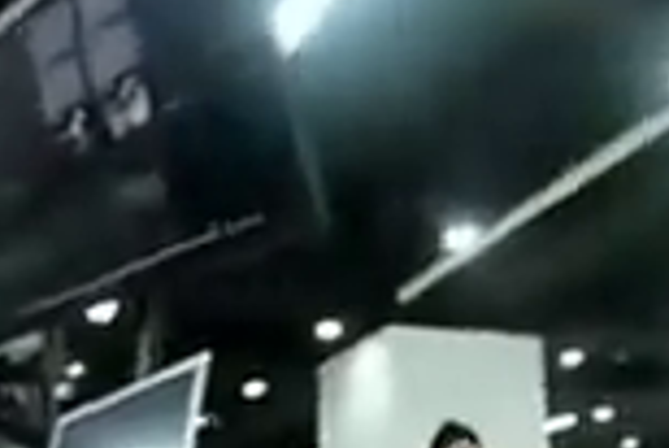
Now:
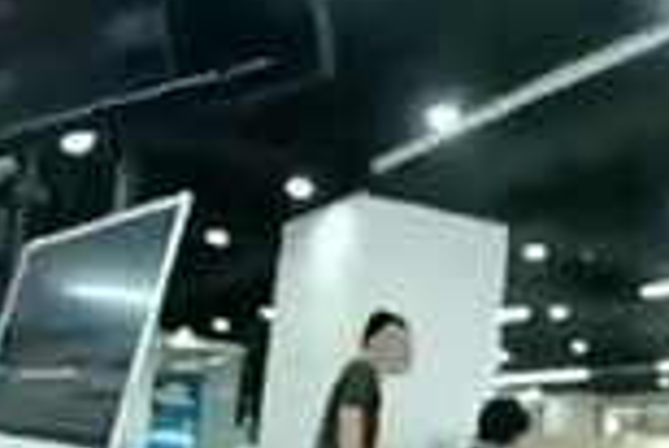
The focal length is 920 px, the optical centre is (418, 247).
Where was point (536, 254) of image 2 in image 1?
[573, 359]
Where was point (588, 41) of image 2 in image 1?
[589, 141]
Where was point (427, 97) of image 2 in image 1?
[439, 222]
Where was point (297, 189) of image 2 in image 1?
[326, 330]
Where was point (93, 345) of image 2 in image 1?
out of view
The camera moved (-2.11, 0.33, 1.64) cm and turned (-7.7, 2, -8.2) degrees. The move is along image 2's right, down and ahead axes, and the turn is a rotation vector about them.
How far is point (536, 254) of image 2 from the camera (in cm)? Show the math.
Same point in image 1: (573, 359)
Lens distortion: small
Corrected for the turn = (573, 359) rotated by (7.7, -2, 8.2) degrees = (531, 253)
Shift in x = 531 - 536 = -5 px, too small to triangulate
Depth by eye ≈ 613.9 cm
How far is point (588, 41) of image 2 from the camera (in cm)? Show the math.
Same point in image 1: (589, 141)
Lens distortion: small
Corrected for the turn = (589, 141) rotated by (7.7, -2, 8.2) degrees = (582, 38)
Shift in x = 582 - 588 = -6 px, too small to triangulate
Depth by eye ≈ 386.9 cm
